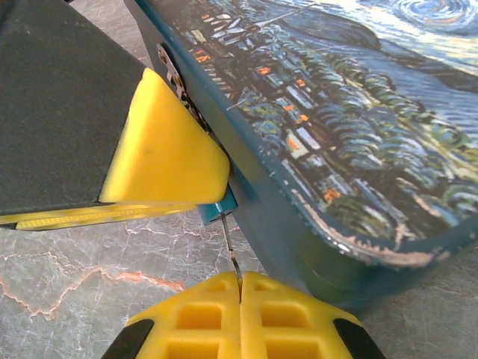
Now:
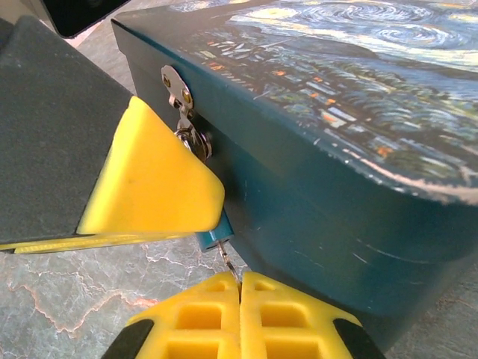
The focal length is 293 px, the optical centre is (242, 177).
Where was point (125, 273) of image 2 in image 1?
[104, 248]
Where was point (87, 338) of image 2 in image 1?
[67, 318]
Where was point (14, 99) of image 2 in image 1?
moved
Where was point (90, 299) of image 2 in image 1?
[67, 278]
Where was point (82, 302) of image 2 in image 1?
[58, 282]
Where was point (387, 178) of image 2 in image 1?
moved
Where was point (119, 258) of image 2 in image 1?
[96, 233]
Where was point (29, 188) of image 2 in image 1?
moved
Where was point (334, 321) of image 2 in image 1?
on the gripper
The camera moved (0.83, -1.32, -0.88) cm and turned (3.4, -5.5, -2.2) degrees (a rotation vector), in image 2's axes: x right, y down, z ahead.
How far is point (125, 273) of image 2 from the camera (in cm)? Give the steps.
Same point in image 1: (104, 248)
Lens distortion: small
With the camera's turn undone = (104, 248) rotated by (-3.4, 5.5, 2.2) degrees = (132, 259)
Parallax in y = 259 - 273 = -14 px
Pixels from centre = 259 - 177 = 82 px
Depth = (focal length · move down - pixels from centre · move ahead) / parallax = (293 · (-1.32) - 82 · (-0.88)) / (-14) = (-386.76 - (-72.16)) / (-14) = -314.6 / (-14) = 22.5 cm
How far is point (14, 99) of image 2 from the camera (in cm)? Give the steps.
Same point in image 1: it moved, so can't triangulate
Depth by eye ≈ 6.4 cm
